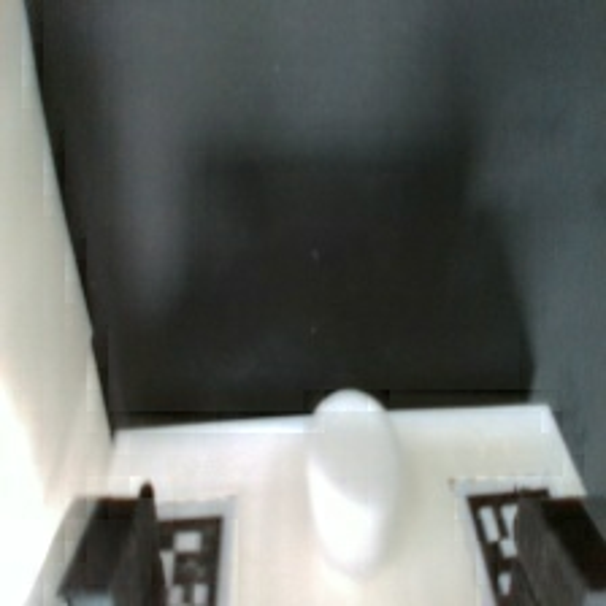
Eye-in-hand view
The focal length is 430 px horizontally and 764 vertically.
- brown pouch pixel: brown pouch not visible
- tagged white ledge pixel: (271, 447)
